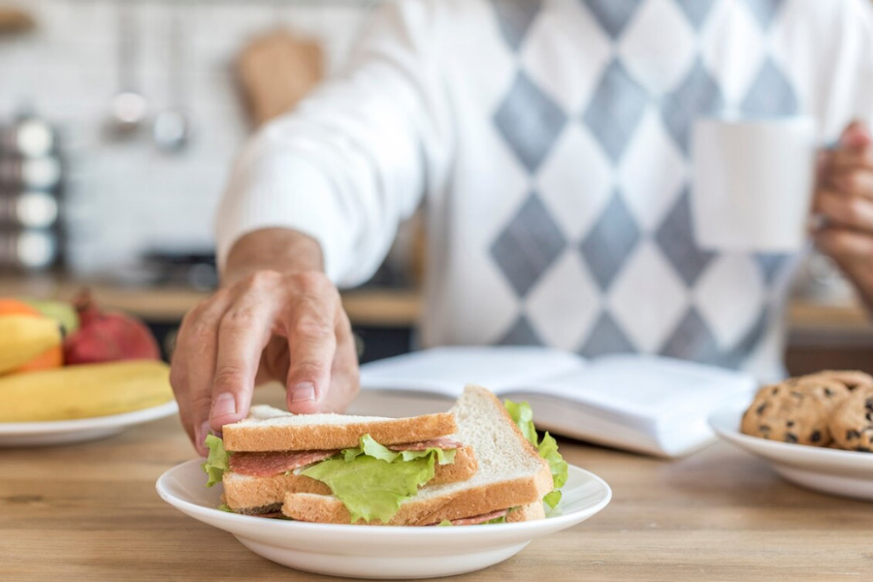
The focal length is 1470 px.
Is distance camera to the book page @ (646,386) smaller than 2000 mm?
yes
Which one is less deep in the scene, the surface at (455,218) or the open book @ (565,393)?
That's the open book @ (565,393).
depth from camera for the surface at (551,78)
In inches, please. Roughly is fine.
Roughly 54 in.
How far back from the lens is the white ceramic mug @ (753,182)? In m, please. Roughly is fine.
It's roughly 1.11 m from the lens.
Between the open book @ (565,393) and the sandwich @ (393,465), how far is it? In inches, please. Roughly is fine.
Looks like 11 in.
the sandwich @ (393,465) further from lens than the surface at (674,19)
no
